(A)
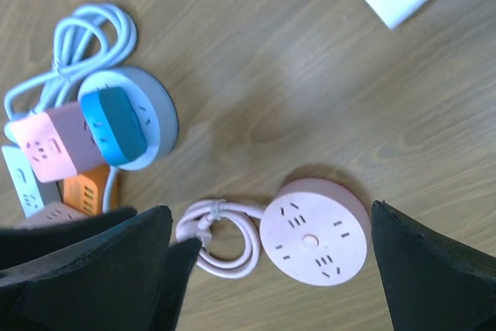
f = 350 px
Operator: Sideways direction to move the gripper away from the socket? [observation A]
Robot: Right
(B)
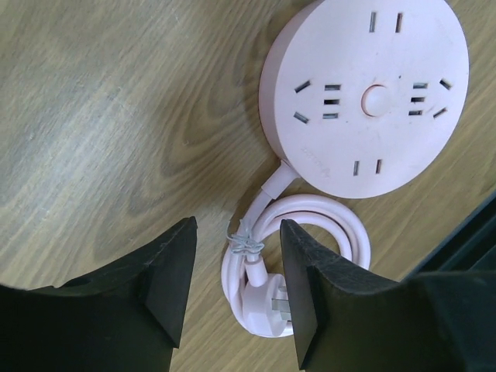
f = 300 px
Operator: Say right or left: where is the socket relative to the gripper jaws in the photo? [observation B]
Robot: Right
